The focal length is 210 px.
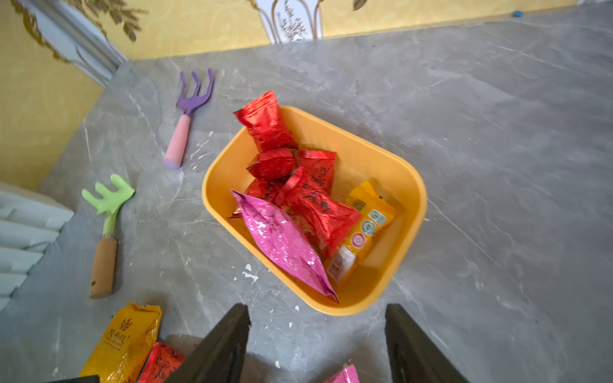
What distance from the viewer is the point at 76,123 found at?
0.527 metres

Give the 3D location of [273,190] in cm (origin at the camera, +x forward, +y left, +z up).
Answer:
(27.5, 5.1, 0.3)

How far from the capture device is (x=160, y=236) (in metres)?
0.334

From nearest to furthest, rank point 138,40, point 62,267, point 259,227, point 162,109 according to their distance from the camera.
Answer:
point 259,227, point 62,267, point 162,109, point 138,40

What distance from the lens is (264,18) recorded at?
1.473ft

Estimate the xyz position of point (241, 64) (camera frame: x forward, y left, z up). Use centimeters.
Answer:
(46.0, 15.3, 25.5)

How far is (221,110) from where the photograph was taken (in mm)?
418

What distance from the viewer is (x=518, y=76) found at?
314mm

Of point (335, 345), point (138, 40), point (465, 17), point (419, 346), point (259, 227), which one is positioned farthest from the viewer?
point (138, 40)

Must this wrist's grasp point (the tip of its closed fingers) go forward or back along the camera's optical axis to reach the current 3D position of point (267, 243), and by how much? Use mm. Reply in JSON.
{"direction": "forward", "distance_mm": 109}

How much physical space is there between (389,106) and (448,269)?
0.231m

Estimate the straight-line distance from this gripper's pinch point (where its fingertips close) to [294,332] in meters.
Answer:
0.181

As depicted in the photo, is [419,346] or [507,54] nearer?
[419,346]

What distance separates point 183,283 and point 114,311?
0.352 feet

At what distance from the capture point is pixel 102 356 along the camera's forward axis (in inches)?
9.61

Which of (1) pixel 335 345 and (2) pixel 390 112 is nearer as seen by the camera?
(1) pixel 335 345

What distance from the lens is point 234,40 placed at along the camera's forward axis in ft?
1.632

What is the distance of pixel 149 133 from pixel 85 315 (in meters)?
0.305

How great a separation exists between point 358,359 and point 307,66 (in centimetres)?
43.6

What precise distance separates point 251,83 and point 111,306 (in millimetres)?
412

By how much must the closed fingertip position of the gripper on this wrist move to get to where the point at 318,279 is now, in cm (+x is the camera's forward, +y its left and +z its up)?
(10.8, -0.4, -2.6)

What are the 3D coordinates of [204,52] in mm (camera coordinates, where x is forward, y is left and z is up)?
(508, 257, 308)

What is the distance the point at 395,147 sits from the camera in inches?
12.13

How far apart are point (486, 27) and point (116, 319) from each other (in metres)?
0.684

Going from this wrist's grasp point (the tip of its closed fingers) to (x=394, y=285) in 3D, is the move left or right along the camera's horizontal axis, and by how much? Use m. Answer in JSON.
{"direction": "right", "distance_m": 0.091}

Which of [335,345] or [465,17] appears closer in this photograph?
[335,345]

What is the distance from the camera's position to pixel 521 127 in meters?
0.282
